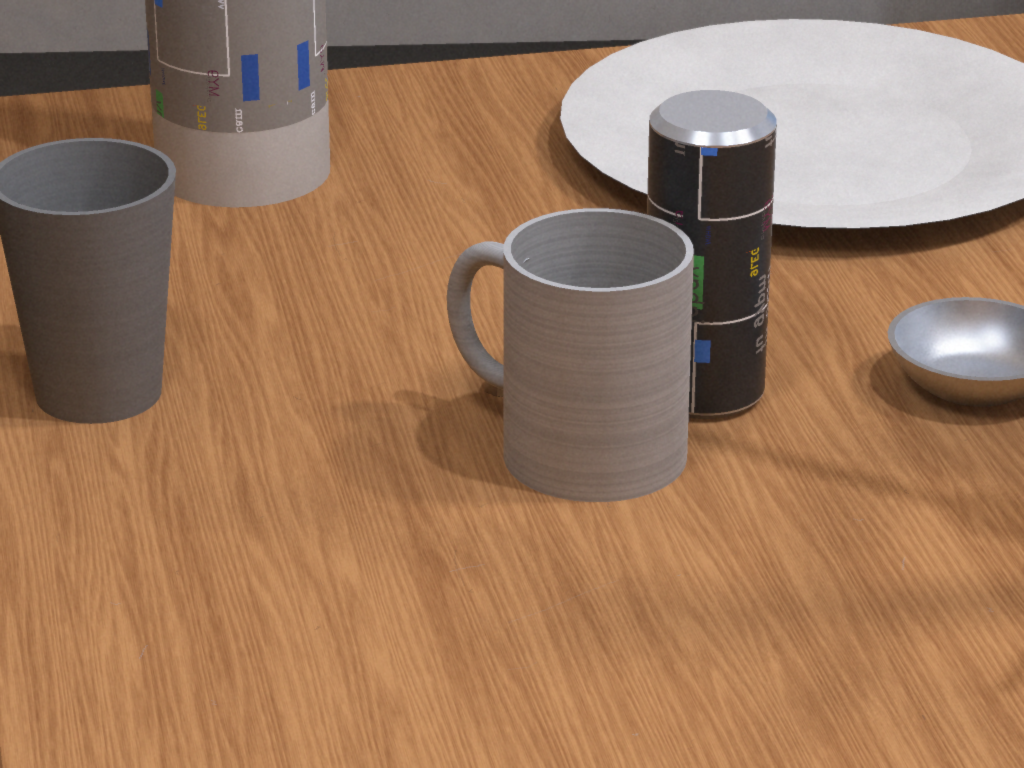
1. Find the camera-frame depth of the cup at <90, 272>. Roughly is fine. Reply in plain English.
The z-distance from the camera to the cup at <90, 272> is 1.3 m.
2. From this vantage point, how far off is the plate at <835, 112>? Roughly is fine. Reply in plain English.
The estimated depth of the plate at <835, 112> from the camera is 1.6 m.
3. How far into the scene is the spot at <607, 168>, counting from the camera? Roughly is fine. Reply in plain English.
The distance between the camera and the spot at <607, 168> comes out to 1.5 m.
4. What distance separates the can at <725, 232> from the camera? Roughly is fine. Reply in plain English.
The scene depth at the can at <725, 232> is 1.3 m.
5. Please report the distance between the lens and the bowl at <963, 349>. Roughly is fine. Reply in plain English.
From where the picture was taken, the bowl at <963, 349> is about 1.3 m away.
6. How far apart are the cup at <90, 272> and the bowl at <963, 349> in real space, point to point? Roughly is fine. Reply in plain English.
A straight line from the cup at <90, 272> to the bowl at <963, 349> would be 0.4 m long.
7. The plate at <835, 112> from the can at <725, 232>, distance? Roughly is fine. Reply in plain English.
The real-world distance between the plate at <835, 112> and the can at <725, 232> is approximately 0.3 m.
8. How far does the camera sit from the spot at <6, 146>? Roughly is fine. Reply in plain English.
Measured from the camera, the spot at <6, 146> is 1.6 m away.
